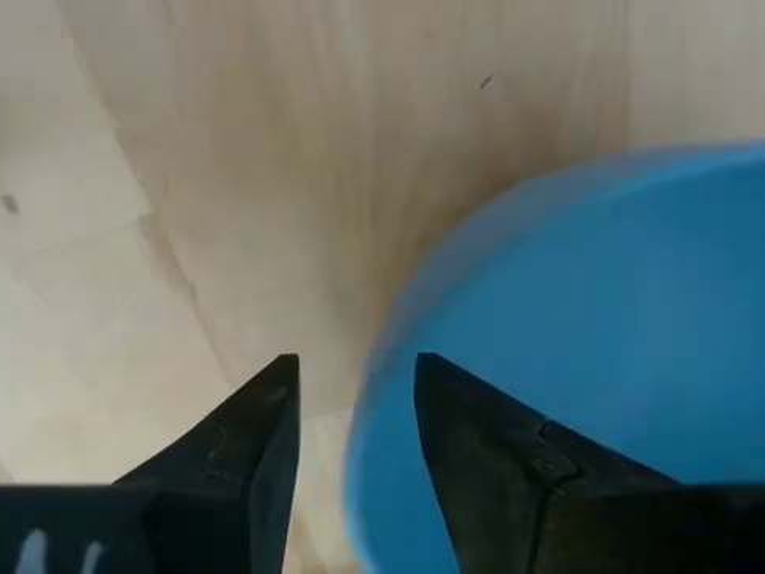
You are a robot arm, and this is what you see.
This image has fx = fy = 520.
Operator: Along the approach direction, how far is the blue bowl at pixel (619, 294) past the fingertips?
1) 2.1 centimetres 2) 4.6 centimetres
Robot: 2)
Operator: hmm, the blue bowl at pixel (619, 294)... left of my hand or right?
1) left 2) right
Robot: 2)
